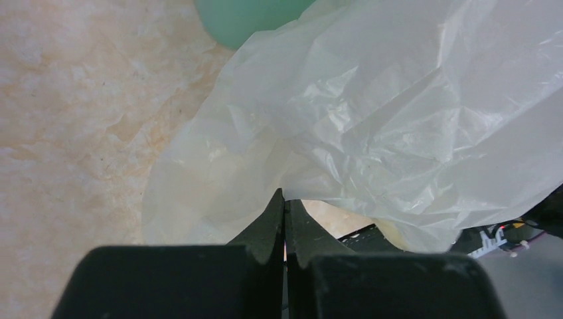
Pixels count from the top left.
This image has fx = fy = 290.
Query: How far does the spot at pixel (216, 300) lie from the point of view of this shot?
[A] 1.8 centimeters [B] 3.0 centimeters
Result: [B]
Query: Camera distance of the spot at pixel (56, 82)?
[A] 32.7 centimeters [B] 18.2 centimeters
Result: [A]
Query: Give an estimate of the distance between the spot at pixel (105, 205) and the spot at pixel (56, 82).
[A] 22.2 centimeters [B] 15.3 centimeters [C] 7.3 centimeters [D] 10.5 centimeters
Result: [B]
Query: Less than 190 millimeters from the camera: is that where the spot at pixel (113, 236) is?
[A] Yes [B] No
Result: [B]
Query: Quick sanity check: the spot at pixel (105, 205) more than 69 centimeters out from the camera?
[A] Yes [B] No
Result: [B]
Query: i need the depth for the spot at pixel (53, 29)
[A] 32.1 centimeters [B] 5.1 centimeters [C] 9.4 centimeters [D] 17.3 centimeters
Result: [A]
